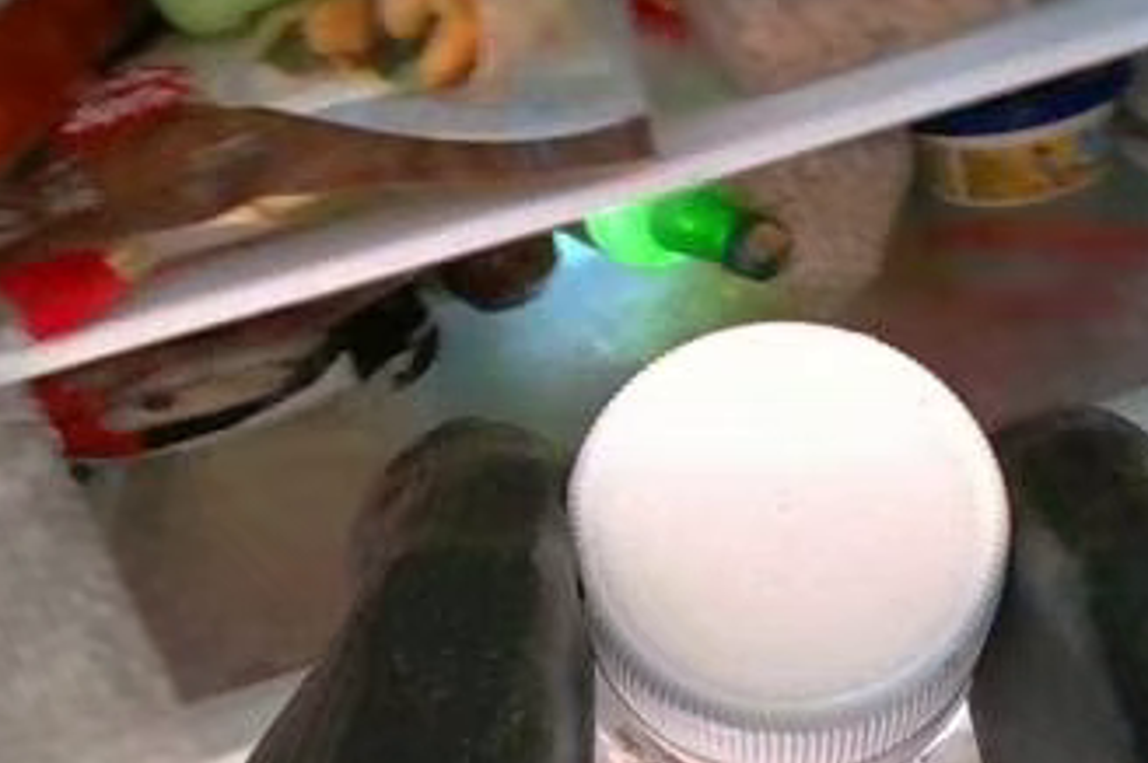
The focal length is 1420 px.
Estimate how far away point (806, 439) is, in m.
0.09
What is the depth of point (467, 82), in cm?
36.3
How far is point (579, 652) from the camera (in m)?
0.08
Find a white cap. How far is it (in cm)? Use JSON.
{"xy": [785, 491], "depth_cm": 9.1}
